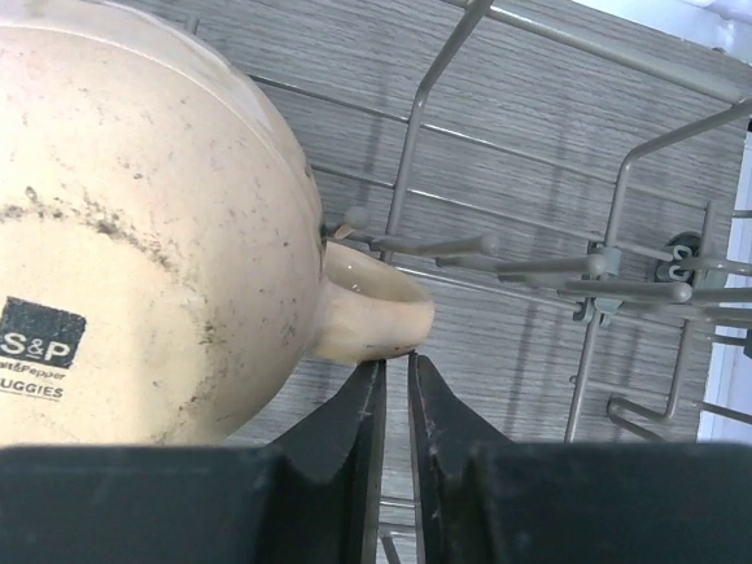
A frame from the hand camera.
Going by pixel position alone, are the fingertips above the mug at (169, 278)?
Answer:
No.
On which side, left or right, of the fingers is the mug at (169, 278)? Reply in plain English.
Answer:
From the hand's current position, the mug at (169, 278) is to the left.
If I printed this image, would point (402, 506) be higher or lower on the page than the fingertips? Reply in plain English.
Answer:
In the image, point (402, 506) appears lower than the fingertips.
